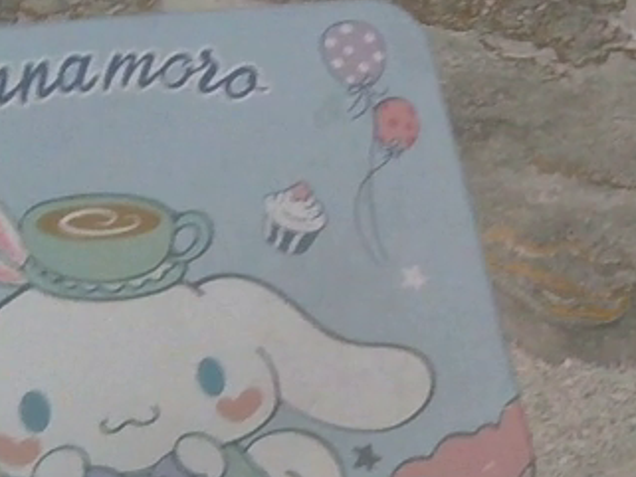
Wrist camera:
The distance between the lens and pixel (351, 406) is 167 millimetres.
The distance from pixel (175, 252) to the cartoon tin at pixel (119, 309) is 17 millimetres.
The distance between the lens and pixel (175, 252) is 169 millimetres.
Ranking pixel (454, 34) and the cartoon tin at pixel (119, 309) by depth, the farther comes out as pixel (454, 34).
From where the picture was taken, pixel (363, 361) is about 170 millimetres away.
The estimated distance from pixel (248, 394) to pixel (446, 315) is 49 millimetres.
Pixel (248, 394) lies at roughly 164 millimetres from the camera.
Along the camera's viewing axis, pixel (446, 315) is 177 millimetres out.
